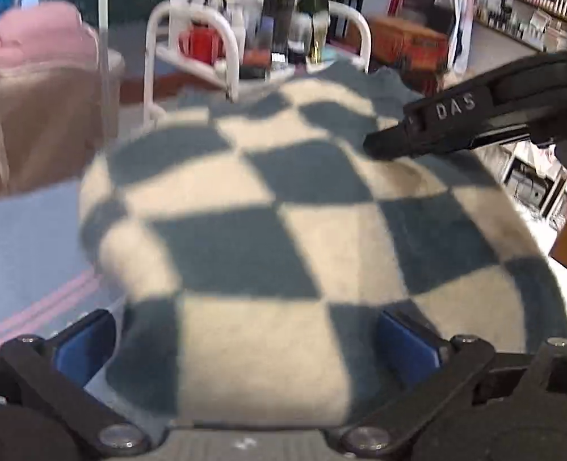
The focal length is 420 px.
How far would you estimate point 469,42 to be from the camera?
2.20 metres

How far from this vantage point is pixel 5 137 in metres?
0.88

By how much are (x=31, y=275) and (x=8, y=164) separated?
31.11 inches

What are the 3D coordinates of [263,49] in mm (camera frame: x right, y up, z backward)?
(-37, 386, -846)

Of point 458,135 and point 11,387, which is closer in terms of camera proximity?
point 11,387

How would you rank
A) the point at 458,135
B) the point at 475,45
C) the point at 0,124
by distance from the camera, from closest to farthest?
the point at 458,135 < the point at 0,124 < the point at 475,45

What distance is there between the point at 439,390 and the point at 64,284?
340 millimetres

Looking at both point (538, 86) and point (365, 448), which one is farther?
point (538, 86)

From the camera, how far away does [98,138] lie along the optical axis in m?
1.24

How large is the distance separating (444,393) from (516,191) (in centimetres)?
205.7

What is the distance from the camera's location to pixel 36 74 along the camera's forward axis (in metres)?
0.88

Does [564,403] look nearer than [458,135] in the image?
Yes

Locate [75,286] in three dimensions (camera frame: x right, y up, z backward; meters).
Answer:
(-0.177, -0.050, -0.331)

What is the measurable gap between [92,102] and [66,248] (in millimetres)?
941

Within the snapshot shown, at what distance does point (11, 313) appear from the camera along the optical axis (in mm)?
312

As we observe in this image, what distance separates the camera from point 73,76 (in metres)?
0.99

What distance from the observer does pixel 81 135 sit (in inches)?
45.06

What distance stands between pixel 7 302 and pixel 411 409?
36.8 centimetres

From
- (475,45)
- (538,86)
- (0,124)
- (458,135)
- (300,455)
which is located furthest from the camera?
(475,45)

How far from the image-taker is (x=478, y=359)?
0.09 metres

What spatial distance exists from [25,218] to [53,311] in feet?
0.42

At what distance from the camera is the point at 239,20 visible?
83.3 centimetres

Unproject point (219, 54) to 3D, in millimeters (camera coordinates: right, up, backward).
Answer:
(-127, 360, -811)
